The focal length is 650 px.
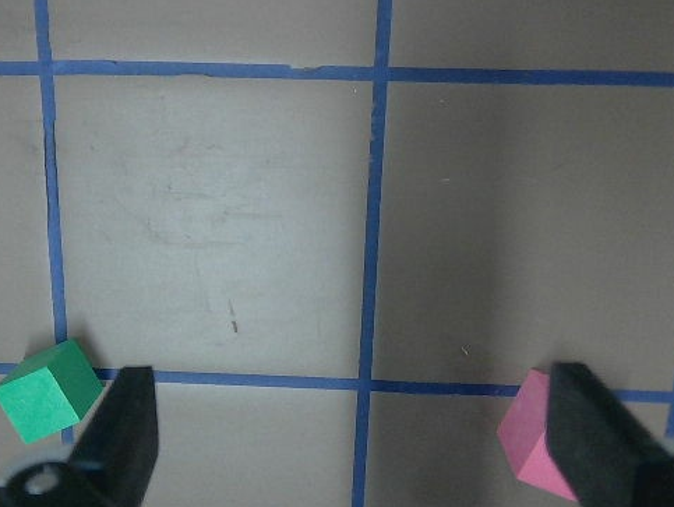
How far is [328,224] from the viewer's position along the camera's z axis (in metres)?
0.481

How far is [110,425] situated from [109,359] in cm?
42.2

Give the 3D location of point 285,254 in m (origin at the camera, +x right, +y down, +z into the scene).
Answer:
(-0.039, 0.001, 0.487)

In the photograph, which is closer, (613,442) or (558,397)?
(613,442)

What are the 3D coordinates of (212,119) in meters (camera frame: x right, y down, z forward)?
(-0.089, -0.096, 0.460)

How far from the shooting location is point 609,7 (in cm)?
43.9

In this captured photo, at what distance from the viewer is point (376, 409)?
20.54 inches

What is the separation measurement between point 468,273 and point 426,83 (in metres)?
0.142

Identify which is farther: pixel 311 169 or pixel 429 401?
pixel 429 401

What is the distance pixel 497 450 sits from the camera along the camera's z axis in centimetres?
53.0

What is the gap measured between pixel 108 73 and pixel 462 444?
39.0 cm

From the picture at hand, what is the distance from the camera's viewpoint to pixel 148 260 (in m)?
0.489

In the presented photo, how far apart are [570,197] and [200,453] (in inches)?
13.71

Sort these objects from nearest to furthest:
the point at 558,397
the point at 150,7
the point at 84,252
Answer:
the point at 558,397 < the point at 150,7 < the point at 84,252

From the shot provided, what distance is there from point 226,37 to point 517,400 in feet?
1.131

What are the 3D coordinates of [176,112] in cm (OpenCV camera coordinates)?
(-11.5, -10.1, 45.8)

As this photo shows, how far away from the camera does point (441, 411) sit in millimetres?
522

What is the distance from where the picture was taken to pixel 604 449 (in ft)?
0.395

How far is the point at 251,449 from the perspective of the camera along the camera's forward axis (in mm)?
532

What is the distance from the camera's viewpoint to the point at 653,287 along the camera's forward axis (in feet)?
1.616

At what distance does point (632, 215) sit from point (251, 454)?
34.3 centimetres

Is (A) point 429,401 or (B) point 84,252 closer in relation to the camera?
(B) point 84,252

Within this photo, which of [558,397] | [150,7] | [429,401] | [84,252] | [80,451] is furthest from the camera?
[429,401]
